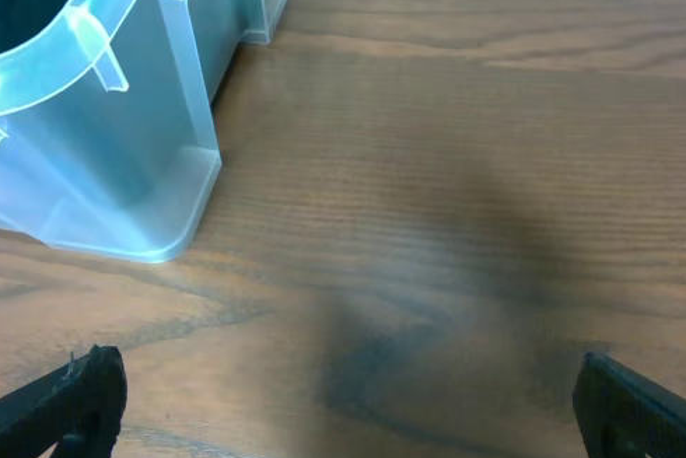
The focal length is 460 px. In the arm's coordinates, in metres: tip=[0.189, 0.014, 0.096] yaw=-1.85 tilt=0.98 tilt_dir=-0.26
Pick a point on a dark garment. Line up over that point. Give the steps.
Dark garment: pixel (10, 3)
Going straight down, the gripper lands at: (358, 443)
Error right in the picture ≈ -0.156 m
Error up in the picture ≈ 0.169 m
Picture right, in the arm's axes = (cos(yaw), sin(yaw)) = (cos(-1.85), sin(-1.85)) = (-0.276, -0.961)
Picture up, in the arm's axes = (-sin(yaw), cos(yaw)) = (0.961, -0.276)
Move = error right × picture right + error up × picture up = -0.156 × (-0.276, -0.961) + 0.169 × (0.961, -0.276) = (0.205, 0.103) m
Target = tip + move = (0.189, 0.014) + (0.205, 0.103) = (0.394, 0.117) m
Length of the move = √(0.205² + 0.103²) = 0.229 m
Lined up before moving (within 0.02 m)? 0.229 ≥ 0.02, so no
